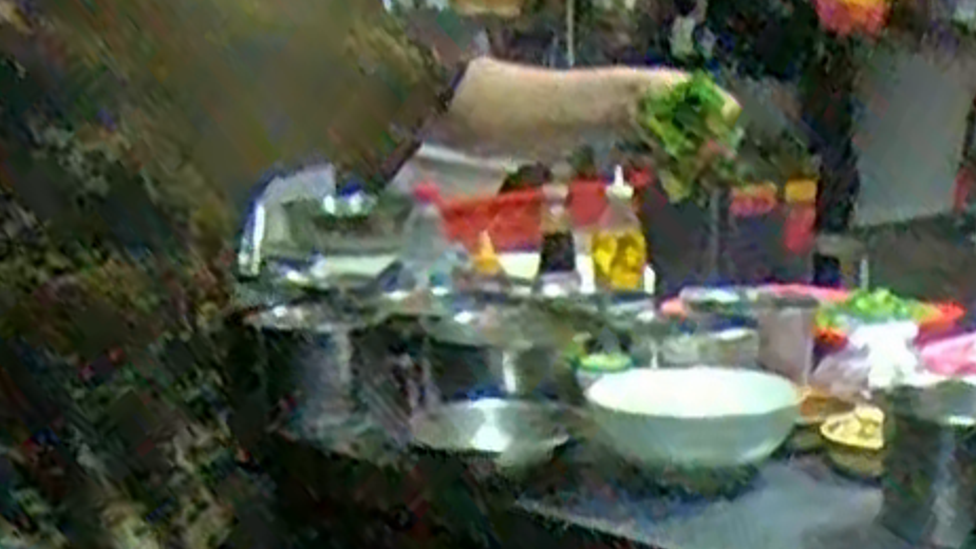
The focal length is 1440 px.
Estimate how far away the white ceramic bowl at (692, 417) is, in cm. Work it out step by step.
Edges: (589, 416), (798, 416)
Real size ≈ 20.5 cm
Size in pixels = 798 − 589 = 209 px
Depth = focal length × real size / size in pixels = 1440 × 20.5 / 209 = 141.2 cm
